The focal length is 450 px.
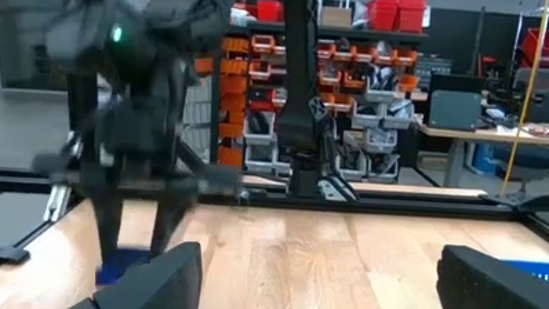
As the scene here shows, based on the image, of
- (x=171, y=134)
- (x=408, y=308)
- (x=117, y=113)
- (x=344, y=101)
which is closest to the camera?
(x=117, y=113)

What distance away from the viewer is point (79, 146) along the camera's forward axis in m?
0.685

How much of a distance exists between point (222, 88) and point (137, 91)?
229.4 centimetres

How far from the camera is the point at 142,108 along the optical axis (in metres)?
0.369

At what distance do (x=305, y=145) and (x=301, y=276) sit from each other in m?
0.259

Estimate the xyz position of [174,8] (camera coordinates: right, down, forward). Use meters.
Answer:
(-0.092, -0.134, 0.420)

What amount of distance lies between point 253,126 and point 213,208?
1.858 meters

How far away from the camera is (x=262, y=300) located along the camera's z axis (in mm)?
459

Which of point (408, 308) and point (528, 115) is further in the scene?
point (528, 115)

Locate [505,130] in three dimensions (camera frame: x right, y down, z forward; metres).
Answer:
(1.172, -0.121, 2.271)

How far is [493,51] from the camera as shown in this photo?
4.781 m

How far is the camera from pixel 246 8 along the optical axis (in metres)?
2.664

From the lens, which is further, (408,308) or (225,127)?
(225,127)

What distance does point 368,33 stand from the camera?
7.278 feet

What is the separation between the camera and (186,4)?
42.4 cm

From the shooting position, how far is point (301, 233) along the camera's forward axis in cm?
63.8

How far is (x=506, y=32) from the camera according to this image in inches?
187.43

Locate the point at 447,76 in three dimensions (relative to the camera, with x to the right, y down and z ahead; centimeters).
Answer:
(83.7, -37.4, 218.4)

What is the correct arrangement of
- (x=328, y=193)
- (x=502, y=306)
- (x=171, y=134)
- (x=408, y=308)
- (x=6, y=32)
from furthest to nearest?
(x=6, y=32)
(x=328, y=193)
(x=408, y=308)
(x=171, y=134)
(x=502, y=306)

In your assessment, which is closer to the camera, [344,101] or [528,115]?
[344,101]

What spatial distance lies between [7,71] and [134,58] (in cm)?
559.4

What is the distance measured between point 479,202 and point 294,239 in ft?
1.265

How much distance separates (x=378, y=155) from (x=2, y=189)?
1.914 meters
